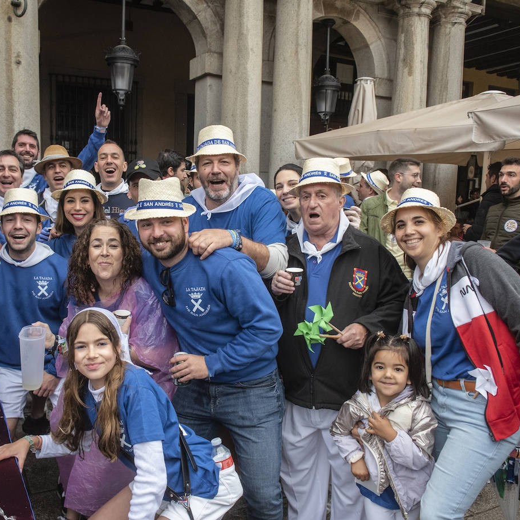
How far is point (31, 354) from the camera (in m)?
2.746
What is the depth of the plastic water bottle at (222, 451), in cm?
266.4
